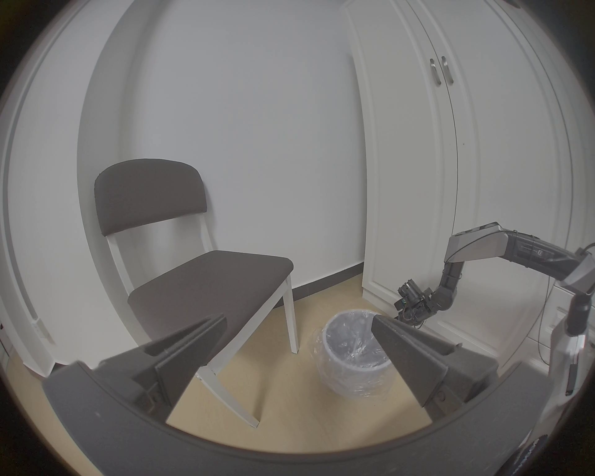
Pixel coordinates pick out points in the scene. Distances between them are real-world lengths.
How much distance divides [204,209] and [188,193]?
9.2 cm

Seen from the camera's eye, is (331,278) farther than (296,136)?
Yes

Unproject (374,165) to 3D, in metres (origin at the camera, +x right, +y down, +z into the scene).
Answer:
(0.342, -0.328, 0.635)

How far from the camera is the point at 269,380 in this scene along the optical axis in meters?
0.474

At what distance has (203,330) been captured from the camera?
0.225ft

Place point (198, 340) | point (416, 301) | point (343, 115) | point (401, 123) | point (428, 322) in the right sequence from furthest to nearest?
point (343, 115), point (428, 322), point (401, 123), point (416, 301), point (198, 340)

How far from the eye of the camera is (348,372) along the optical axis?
1.026ft

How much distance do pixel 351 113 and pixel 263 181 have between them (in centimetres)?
70.6

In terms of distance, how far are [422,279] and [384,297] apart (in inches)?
9.96

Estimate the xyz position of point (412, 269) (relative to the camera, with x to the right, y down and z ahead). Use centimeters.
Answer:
(47.4, 12.6, 56.6)

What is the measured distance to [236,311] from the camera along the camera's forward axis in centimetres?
27.2

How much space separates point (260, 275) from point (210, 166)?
20.06 inches

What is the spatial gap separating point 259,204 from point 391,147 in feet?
2.035

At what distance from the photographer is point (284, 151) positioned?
69.9 cm

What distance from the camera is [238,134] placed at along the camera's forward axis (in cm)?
59.1

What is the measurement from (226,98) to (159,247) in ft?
2.304

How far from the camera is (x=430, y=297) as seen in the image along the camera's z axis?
0.328 m

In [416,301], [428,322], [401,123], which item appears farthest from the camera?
[428,322]

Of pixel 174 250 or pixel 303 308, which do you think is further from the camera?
pixel 303 308

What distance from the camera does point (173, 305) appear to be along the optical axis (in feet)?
0.902

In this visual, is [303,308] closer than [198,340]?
No

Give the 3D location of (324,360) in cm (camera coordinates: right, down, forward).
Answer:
(7.3, 32.7, 36.3)

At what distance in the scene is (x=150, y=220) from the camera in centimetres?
37.9
